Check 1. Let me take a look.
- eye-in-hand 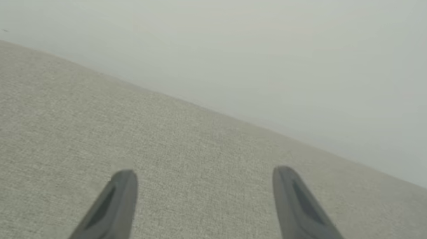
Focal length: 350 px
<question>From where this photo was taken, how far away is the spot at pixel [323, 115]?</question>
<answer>669 mm</answer>
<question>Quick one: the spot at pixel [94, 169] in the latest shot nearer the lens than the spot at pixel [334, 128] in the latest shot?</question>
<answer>yes</answer>
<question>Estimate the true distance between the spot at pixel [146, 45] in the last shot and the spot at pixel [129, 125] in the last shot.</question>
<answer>307 mm</answer>
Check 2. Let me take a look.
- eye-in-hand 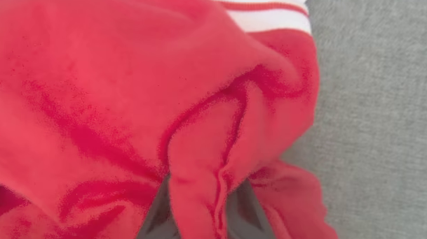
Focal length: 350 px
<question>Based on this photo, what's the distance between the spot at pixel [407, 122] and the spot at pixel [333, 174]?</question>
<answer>38 mm</answer>
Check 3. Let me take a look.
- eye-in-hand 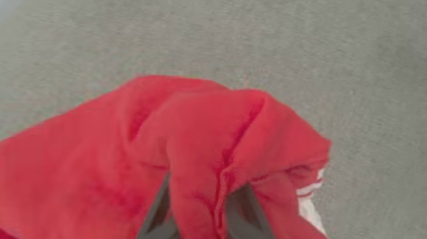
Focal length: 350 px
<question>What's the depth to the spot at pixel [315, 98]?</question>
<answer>273 mm</answer>
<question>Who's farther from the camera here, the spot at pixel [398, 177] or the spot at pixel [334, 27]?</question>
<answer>the spot at pixel [334, 27]</answer>
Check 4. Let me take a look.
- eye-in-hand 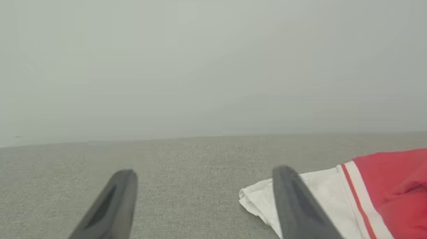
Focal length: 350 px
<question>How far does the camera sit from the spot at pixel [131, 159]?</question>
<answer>426 mm</answer>
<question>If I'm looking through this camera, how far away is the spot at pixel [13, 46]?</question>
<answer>626 mm</answer>
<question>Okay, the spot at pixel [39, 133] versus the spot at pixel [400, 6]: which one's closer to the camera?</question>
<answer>the spot at pixel [400, 6]</answer>
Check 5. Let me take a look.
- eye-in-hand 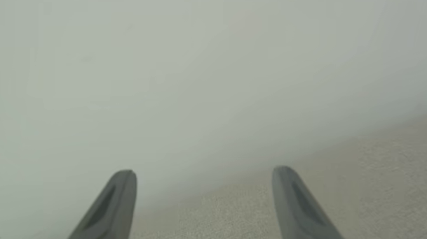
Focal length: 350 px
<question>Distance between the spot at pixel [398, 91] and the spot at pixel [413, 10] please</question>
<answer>128 mm</answer>
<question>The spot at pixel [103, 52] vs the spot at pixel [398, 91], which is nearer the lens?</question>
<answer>the spot at pixel [103, 52]</answer>
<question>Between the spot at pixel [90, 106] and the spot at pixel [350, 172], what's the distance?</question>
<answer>370 mm</answer>
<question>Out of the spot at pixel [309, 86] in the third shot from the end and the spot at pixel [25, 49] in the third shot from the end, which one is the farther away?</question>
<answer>the spot at pixel [25, 49] in the third shot from the end</answer>
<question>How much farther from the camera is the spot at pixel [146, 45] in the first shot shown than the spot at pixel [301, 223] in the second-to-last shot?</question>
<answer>566 mm</answer>
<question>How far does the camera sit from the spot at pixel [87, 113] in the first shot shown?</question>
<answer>366 mm</answer>
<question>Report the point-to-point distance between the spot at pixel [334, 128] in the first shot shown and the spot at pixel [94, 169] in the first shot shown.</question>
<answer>516 mm</answer>
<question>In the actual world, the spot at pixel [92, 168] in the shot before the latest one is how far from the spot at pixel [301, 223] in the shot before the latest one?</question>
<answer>374 mm</answer>
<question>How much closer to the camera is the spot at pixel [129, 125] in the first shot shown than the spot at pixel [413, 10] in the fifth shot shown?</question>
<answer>152 mm</answer>
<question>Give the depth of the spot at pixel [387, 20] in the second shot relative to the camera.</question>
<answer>150 mm</answer>
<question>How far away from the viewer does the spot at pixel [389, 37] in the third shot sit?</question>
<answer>300 mm</answer>
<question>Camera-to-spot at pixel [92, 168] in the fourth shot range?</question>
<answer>410 mm</answer>
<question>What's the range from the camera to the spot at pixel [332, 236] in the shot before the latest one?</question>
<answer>72 mm</answer>
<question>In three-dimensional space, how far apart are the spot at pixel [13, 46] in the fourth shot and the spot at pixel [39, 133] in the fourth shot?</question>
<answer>171 mm</answer>
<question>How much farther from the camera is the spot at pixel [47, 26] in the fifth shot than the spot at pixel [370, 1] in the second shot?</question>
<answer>315 mm</answer>
